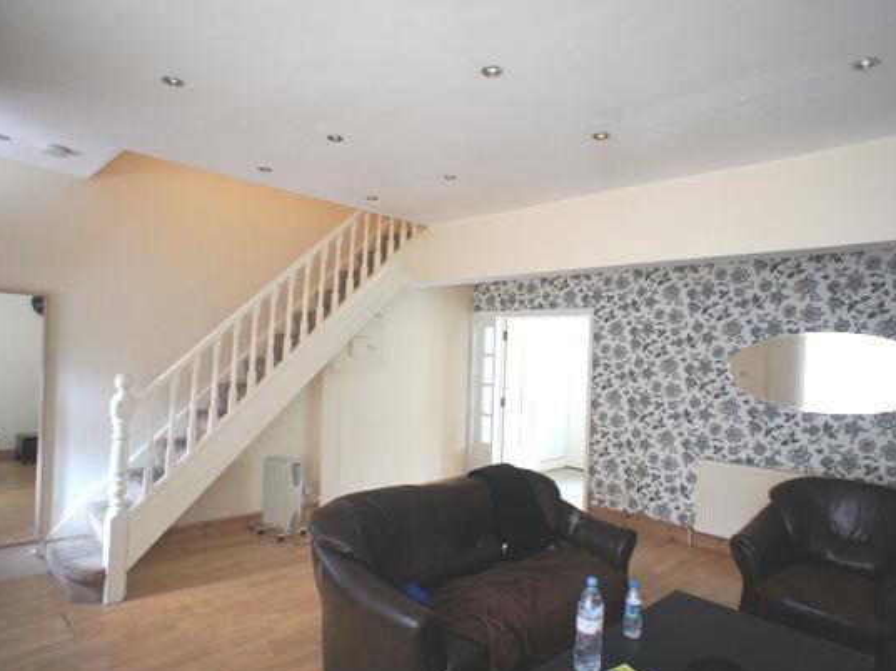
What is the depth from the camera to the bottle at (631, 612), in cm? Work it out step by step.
Opposite edges: (634, 578), (633, 640)
True span parallel to the image plane: about 23.8 cm
Span in the image = sqrt((634 - 633)^2 + (640 - 578)^2) = 62 px
Focal length: about 710 px
Depth = focal length * true span / span in the image = 710 * 23.8 / 62 = 272.5 cm
